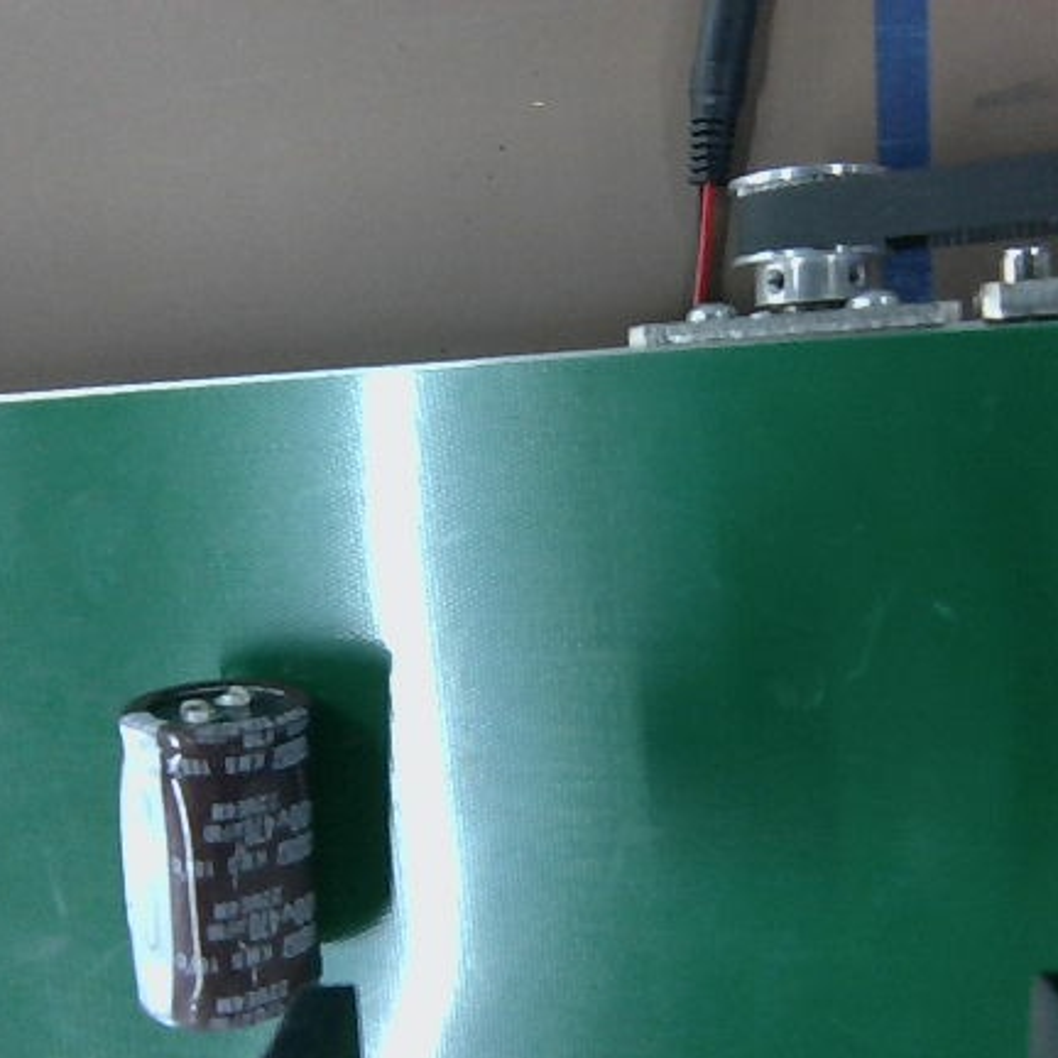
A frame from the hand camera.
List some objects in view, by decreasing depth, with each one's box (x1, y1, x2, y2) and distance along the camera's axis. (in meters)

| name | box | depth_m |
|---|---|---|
| black power connector | [688, 0, 759, 186] | 0.220 |
| metal pulley | [730, 162, 896, 311] | 0.191 |
| brown cylindrical capacitor | [120, 683, 321, 1029] | 0.187 |

